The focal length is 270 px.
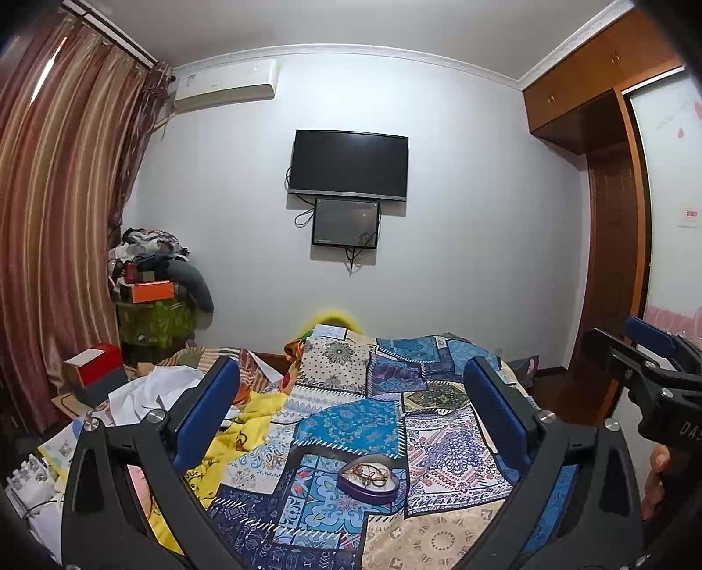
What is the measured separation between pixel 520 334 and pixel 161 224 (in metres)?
2.940

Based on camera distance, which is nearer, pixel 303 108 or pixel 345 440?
pixel 345 440

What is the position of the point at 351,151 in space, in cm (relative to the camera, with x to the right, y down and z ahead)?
(-0.3, -83.5, 157.4)

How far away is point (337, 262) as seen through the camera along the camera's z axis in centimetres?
172.9

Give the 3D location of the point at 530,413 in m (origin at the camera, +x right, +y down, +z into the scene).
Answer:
(0.062, 0.045, 0.070)

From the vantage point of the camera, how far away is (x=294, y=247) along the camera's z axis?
1.713 metres

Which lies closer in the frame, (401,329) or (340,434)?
(340,434)

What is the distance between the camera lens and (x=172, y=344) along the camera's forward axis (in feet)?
4.563

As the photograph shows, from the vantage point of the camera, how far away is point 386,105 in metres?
1.596

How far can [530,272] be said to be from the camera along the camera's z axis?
5.755ft

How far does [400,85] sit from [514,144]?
0.995 m

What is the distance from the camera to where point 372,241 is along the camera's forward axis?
1.637 meters

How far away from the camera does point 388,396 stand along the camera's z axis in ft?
2.352

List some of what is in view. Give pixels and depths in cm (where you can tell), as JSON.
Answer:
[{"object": "wooden wardrobe", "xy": [610, 219]}, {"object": "purple heart-shaped box", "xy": [367, 479], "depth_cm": 35.2}, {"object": "patchwork bedspread", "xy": [351, 430], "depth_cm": 51.2}, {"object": "TV", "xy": [348, 164], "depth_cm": 158.3}, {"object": "cluttered green stand", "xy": [153, 307], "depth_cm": 125.5}]

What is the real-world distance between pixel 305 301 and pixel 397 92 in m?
1.647

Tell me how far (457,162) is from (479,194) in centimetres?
27.6

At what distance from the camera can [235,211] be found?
1.673 meters
